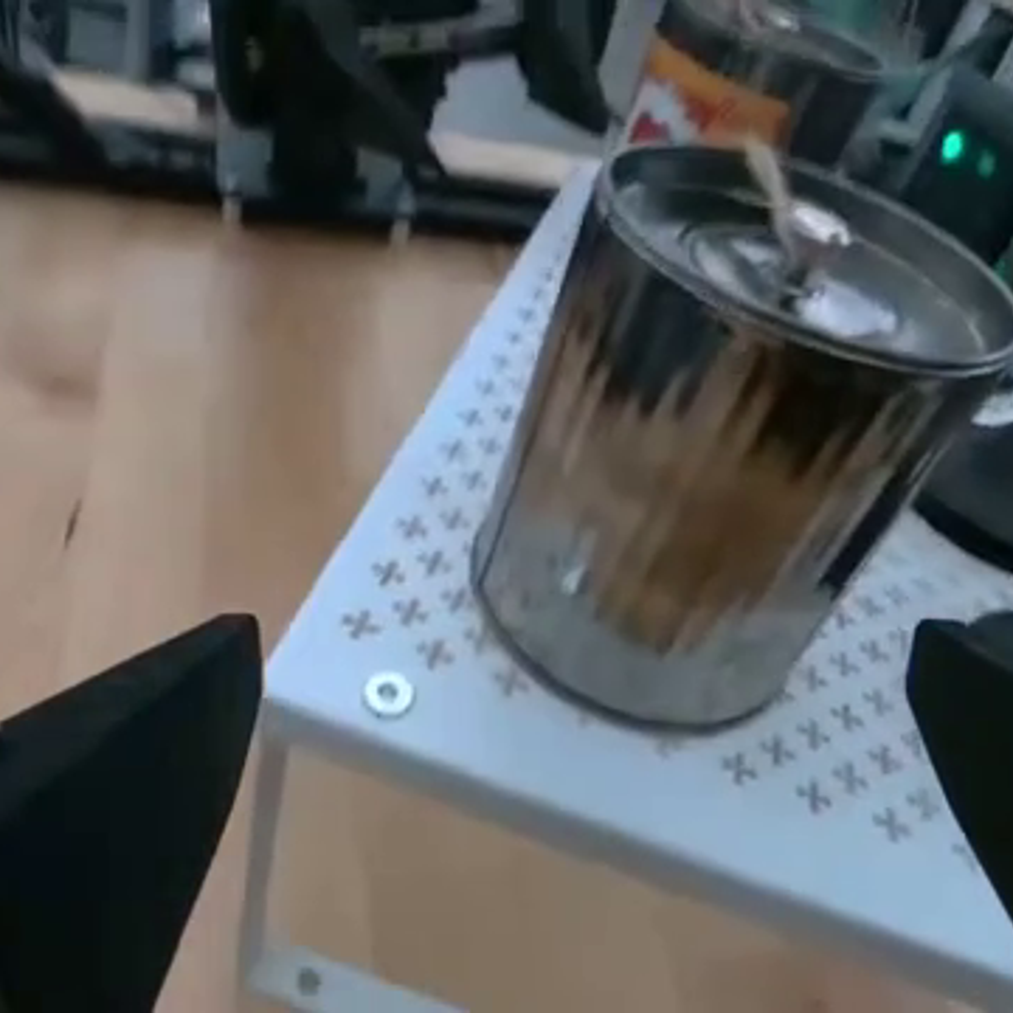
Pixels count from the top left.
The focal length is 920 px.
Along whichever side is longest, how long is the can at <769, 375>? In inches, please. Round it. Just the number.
4

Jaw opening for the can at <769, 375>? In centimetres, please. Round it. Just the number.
7

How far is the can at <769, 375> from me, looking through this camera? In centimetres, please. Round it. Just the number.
14

